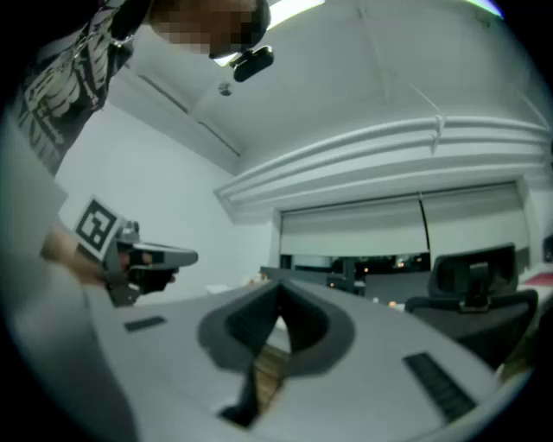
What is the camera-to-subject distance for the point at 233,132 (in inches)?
87.06

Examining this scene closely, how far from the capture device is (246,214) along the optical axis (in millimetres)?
2083

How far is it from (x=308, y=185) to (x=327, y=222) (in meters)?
0.506

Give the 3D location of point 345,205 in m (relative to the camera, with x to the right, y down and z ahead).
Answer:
(0.755, -0.138, 1.406)

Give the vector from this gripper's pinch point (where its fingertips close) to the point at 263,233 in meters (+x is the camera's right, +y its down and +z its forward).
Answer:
(-0.223, 0.163, 1.651)

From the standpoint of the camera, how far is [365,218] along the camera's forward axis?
1.263 m

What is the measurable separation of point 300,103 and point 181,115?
6.337 ft

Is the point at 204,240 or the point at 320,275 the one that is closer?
the point at 320,275

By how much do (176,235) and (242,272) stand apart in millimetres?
1020

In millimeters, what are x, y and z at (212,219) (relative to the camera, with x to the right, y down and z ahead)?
(-1014, 28, 1812)

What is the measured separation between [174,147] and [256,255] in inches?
75.15

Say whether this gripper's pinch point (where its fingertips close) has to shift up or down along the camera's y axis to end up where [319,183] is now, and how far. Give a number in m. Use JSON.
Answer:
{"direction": "up", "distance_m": 0.451}

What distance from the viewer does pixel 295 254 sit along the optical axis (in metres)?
1.633

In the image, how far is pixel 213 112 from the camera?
182.0cm

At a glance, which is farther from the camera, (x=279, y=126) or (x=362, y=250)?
(x=279, y=126)

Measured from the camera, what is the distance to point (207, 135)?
192.2 cm

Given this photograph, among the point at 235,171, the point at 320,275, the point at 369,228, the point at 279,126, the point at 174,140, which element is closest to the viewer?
the point at 320,275

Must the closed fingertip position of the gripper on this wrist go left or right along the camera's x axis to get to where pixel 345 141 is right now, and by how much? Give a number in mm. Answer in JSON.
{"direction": "right", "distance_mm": 520}

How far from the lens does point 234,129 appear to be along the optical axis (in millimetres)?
2165

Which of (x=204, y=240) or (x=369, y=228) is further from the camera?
(x=204, y=240)

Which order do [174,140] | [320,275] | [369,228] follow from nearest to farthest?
1. [320,275]
2. [369,228]
3. [174,140]

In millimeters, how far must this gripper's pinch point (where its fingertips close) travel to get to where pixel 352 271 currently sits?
1456

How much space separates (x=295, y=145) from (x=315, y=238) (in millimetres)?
1423

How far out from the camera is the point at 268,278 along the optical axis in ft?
4.635

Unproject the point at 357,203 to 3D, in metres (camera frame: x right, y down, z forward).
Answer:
(0.870, -0.163, 1.329)

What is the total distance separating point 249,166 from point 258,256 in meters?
1.661

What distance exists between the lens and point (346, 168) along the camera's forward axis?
3.992 ft
